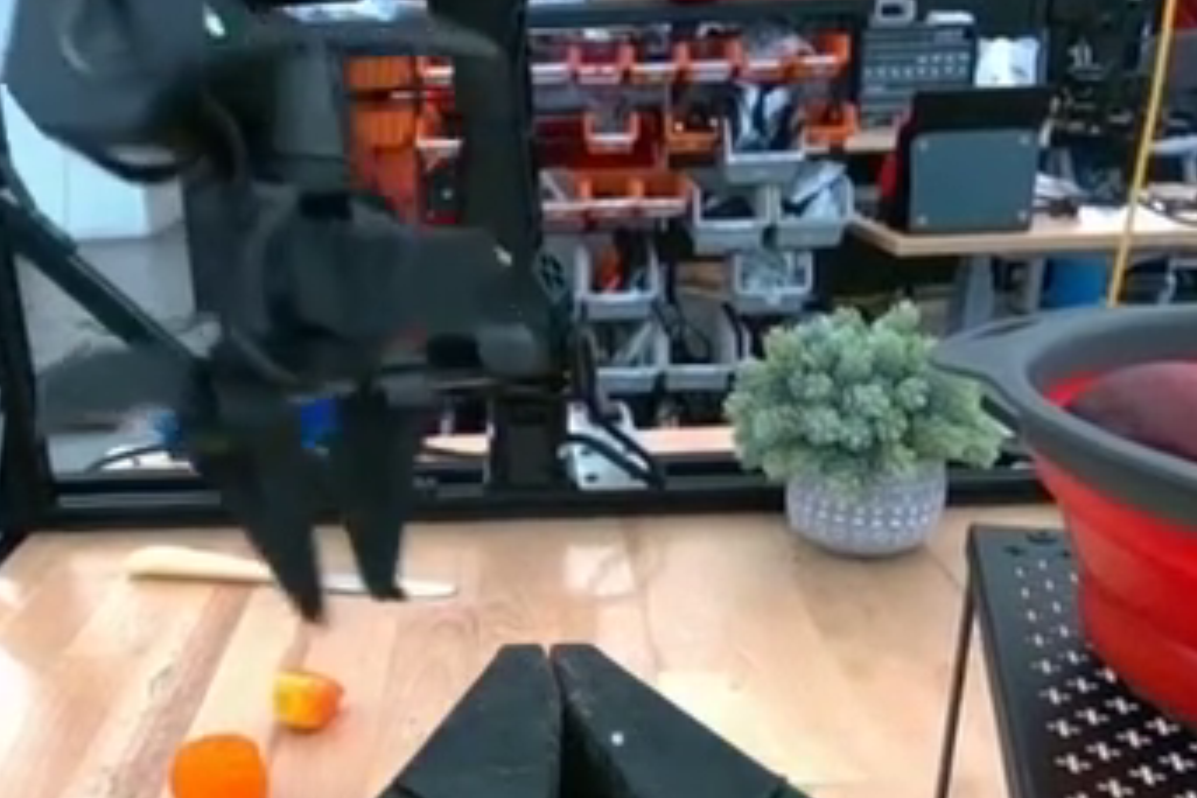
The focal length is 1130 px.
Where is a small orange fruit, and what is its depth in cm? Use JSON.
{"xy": [222, 782], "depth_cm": 48.2}
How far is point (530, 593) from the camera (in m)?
0.680
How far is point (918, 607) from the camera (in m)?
0.634
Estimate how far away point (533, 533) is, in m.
0.764
